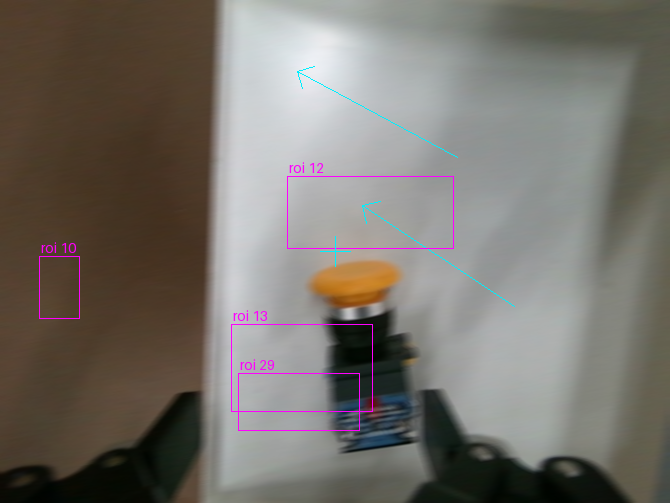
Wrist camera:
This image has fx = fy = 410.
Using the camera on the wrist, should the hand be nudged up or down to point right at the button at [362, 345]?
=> Up
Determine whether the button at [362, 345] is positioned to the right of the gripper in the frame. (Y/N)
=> Y
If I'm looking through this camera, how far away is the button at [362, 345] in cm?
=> Around 18.8 centimetres
